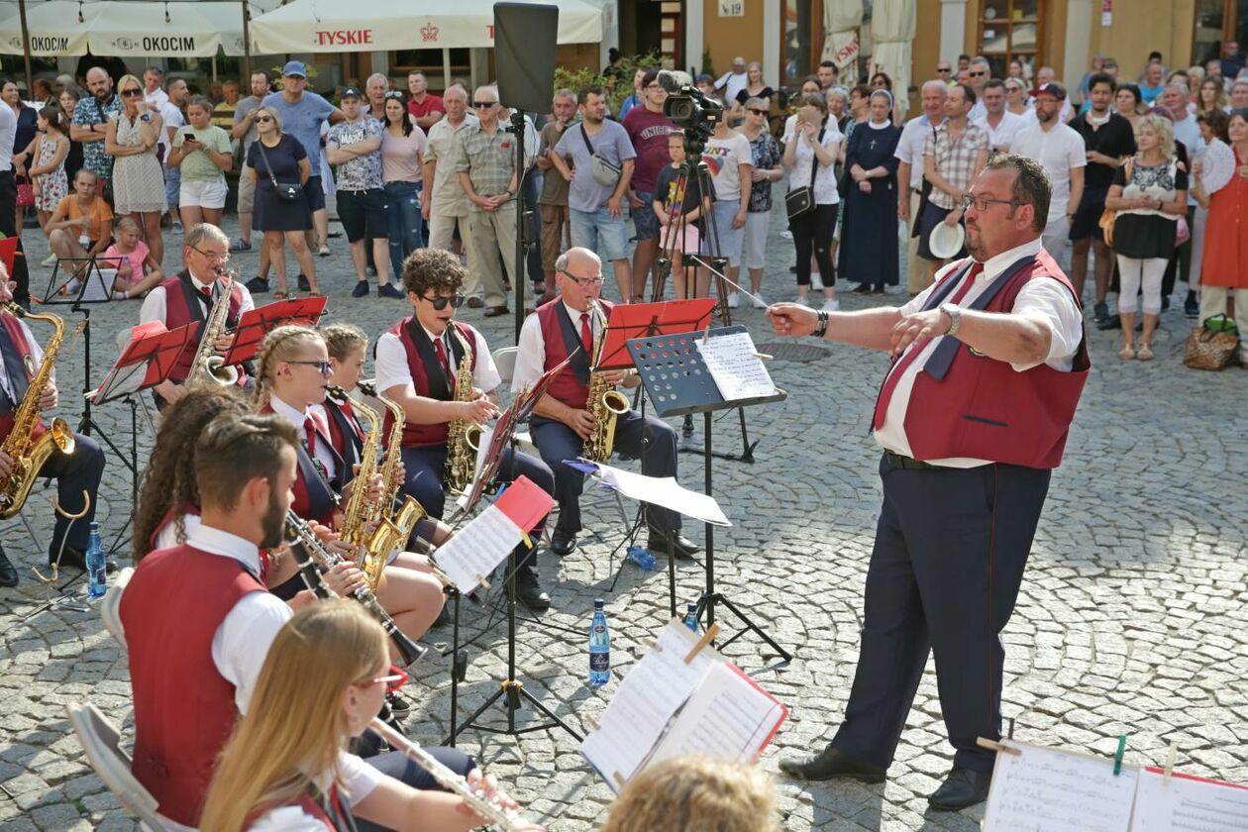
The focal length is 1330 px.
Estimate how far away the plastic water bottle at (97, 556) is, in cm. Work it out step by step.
Edge pixels: (92, 522), (99, 598)
True span ≈ 35.0 cm
Span in the image = √((99 − 92)² + (598 − 522)²) = 76 px
Depth = focal length × true span / span in the image = 1330 × 35.0 / 76 = 612.5 cm
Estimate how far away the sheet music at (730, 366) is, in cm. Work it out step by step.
Edge pixels: (694, 342), (776, 394)
True span ≈ 38.7 cm
Span in the image = √((776 − 694)² + (394 − 342)²) = 97 px
Depth = focal length × true span / span in the image = 1330 × 38.7 / 97 = 530.6 cm
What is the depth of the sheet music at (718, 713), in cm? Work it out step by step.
Edge pixels: (722, 662), (651, 765)
True span ≈ 30.7 cm
Span in the image = √((722 − 651)² + (765 − 662)²) = 125 px
Depth = focal length × true span / span in the image = 1330 × 30.7 / 125 = 326.6 cm
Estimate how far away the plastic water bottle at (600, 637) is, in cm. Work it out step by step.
Edge pixels: (599, 599), (598, 687)
True span ≈ 34.8 cm
Span in the image = √((599 − 598)² + (687 − 599)²) = 88 px
Depth = focal length × true span / span in the image = 1330 × 34.8 / 88 = 526.0 cm
